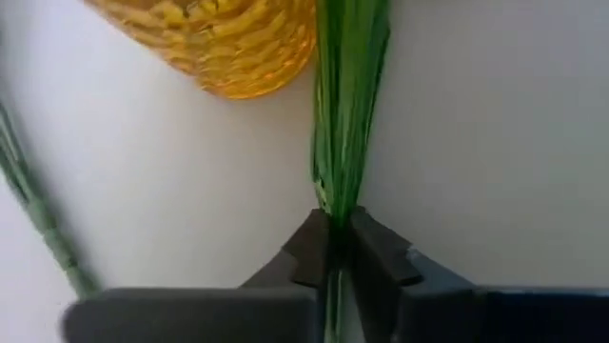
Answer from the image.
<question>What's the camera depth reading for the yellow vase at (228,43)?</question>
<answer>~7.9 centimetres</answer>
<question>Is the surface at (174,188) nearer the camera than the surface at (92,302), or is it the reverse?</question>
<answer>the surface at (92,302)</answer>
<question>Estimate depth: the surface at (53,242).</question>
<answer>~12.1 centimetres</answer>
